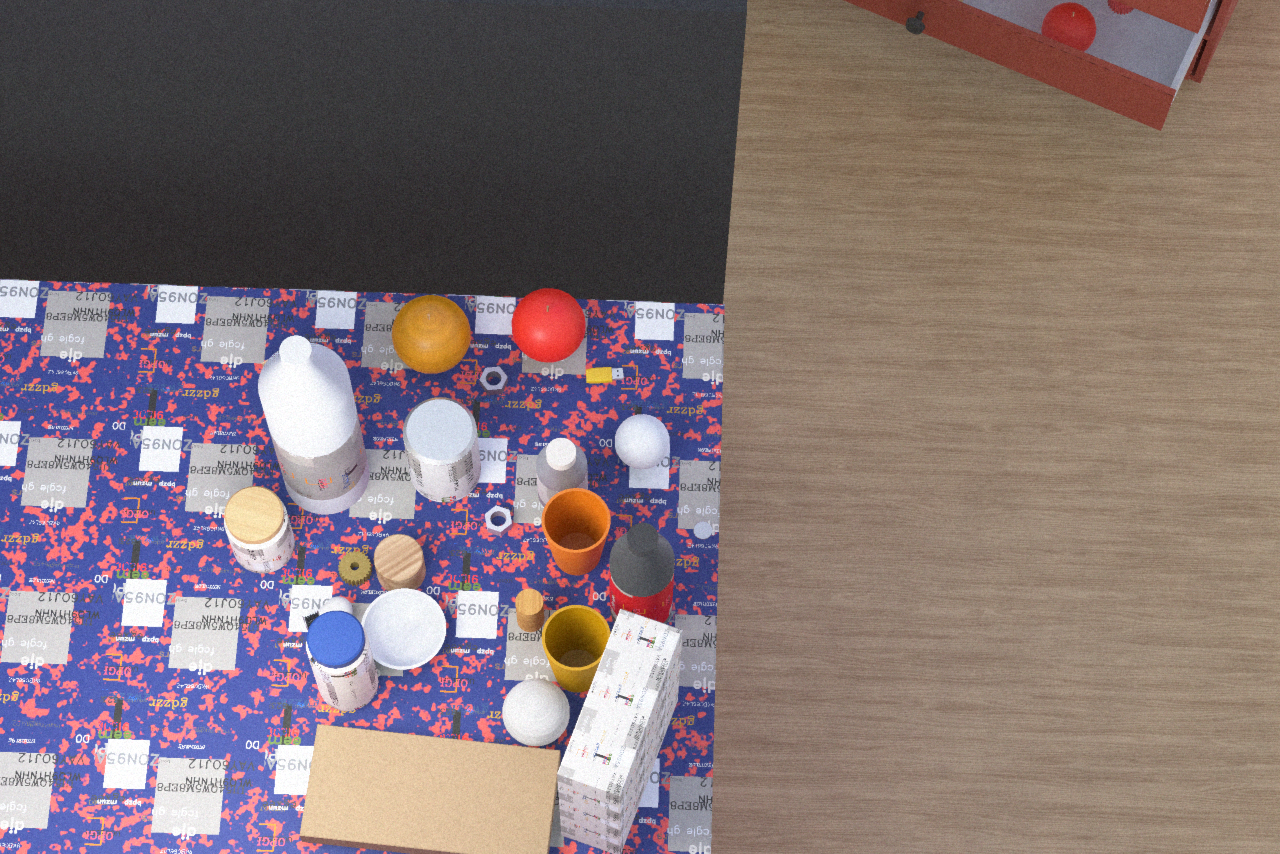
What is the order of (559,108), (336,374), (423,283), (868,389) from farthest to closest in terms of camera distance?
(868,389) → (423,283) → (559,108) → (336,374)

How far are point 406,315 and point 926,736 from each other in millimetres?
1084

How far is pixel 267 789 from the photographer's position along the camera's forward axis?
2.777m

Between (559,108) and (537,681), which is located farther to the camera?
(559,108)

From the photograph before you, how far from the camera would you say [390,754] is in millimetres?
2766

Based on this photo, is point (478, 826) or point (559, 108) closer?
point (478, 826)

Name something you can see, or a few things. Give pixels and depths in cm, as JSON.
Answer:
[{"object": "box", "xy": [428, 794], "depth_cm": 275.0}, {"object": "ball", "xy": [536, 712], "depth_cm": 274.2}]

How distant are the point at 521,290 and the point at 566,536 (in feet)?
2.294

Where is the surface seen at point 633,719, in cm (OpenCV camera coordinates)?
(-0.6, 26.9, 258.0)

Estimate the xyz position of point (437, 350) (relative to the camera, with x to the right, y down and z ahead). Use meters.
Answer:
(-0.209, -0.079, 2.895)

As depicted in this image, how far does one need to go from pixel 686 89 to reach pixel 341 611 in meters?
0.724

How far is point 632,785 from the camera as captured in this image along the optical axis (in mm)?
2633

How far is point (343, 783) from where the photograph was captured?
2754 millimetres

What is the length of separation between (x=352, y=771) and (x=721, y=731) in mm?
960

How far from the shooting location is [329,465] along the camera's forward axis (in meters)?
2.776

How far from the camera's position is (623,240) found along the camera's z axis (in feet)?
11.080

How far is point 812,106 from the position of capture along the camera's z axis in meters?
3.996

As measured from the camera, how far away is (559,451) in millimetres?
2802
